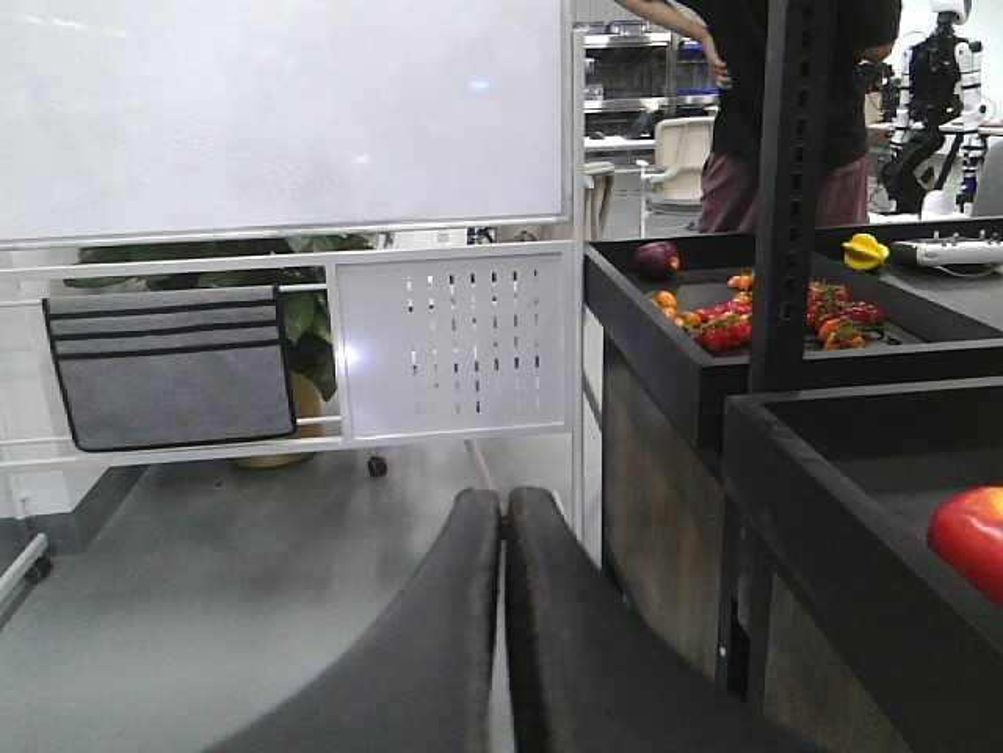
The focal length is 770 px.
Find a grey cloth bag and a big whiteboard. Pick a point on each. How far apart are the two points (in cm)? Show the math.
Grey cloth bag: at (179, 367), depth ≈ 141.2 cm
Big whiteboard: at (179, 116), depth ≈ 129.2 cm
Offset across the image ≈ 42.1 cm
Depth offset = 141.2 - 129.2 = 12.0 cm
Straight-line distance = √(offset across the image² + depth offset²) = √(42.1² + 12.0²) = 43.8 cm
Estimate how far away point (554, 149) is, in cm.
137.6
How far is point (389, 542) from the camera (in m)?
1.92
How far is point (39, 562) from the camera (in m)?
1.81
